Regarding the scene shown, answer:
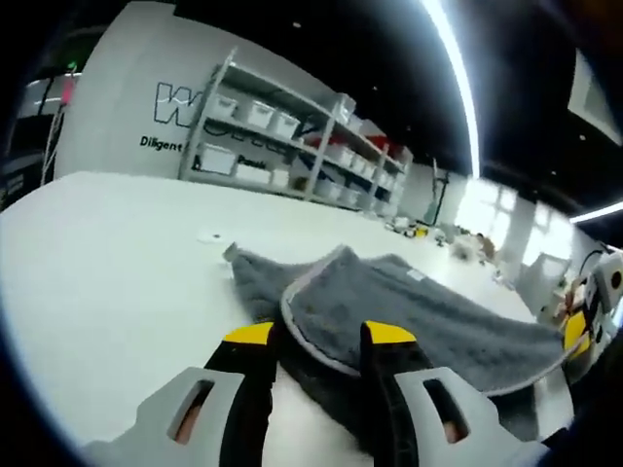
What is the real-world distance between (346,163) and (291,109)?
128.2 cm

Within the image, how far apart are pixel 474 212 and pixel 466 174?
1.178 metres

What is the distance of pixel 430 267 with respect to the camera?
54.4cm

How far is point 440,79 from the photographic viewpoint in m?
1.943

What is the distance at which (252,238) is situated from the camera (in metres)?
0.338

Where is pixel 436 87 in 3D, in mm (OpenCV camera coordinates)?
(1882, -2262, 2175)

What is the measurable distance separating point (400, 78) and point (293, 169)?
8.175ft

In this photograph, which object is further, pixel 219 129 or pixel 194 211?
pixel 219 129

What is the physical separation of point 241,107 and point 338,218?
2.079 m

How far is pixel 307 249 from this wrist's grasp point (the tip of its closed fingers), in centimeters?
24.7

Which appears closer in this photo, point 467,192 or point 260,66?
point 260,66

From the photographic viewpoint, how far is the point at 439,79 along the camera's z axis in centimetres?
195.6

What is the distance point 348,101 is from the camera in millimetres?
2720

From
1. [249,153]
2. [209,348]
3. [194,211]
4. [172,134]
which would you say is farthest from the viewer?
[249,153]

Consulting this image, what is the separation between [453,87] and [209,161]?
140.30 inches

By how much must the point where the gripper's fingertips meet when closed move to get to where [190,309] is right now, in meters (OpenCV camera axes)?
(-0.094, 0.009, 0.007)

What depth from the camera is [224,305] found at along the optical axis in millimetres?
154

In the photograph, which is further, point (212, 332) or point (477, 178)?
point (477, 178)

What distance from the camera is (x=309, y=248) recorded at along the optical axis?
0.380 meters

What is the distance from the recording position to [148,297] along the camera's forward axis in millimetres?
119

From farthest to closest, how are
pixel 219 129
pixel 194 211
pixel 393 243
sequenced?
pixel 219 129, pixel 393 243, pixel 194 211

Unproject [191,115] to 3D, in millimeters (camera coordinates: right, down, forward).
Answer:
(-1622, -1545, 2022)

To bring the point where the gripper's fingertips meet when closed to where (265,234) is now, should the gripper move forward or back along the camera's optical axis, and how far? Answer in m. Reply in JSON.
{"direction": "forward", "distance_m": 0.253}

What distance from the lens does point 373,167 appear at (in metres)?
3.794

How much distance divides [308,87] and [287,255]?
12.348 feet

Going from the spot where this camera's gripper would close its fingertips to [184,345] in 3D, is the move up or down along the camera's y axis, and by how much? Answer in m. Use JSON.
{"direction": "down", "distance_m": 0.021}

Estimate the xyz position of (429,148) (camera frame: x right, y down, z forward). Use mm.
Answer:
(3038, -2245, 4532)
